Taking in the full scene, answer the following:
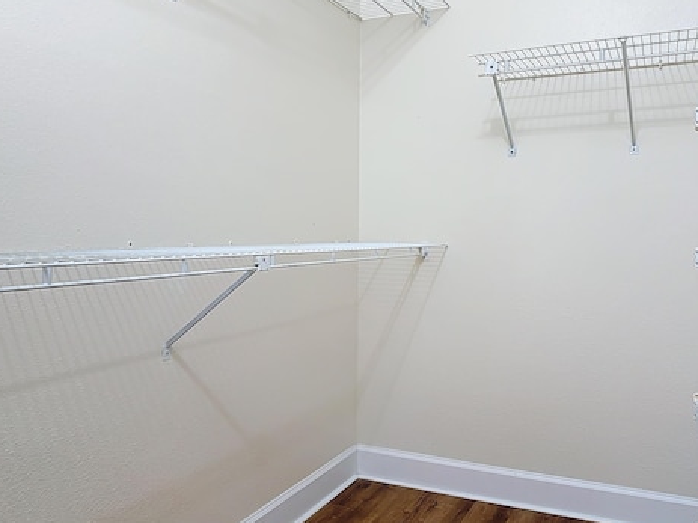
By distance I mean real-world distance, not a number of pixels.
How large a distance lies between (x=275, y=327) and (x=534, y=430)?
1112mm

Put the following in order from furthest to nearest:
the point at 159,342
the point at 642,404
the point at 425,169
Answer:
the point at 425,169 > the point at 642,404 > the point at 159,342

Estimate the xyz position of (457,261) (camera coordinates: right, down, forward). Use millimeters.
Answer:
(464, -2, 2363)

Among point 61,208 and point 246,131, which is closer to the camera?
point 61,208

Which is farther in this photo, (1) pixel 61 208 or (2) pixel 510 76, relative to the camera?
(2) pixel 510 76

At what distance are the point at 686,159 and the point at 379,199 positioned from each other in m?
1.24

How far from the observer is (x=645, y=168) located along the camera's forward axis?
1.99m

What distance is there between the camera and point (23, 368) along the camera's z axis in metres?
1.28

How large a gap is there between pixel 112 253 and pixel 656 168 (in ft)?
5.99

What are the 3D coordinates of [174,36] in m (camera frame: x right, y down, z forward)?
(-0.49, -0.63, 1.57)

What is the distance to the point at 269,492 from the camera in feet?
6.68

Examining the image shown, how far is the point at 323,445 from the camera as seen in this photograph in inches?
92.5

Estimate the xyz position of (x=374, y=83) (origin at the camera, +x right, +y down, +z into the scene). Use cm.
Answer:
(12, -81, 251)

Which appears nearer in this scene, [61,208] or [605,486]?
[61,208]

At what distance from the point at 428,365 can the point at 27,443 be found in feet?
5.10

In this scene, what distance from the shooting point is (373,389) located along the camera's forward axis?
2570mm

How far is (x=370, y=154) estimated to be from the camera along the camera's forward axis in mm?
2530

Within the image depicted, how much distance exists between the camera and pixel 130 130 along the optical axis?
57.8 inches

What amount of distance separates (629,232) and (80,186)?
71.5 inches

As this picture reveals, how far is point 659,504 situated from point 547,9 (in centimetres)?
191

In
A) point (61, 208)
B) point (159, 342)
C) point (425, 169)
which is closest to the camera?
point (61, 208)

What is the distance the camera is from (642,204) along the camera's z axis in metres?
2.01

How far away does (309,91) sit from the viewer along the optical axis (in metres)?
2.18
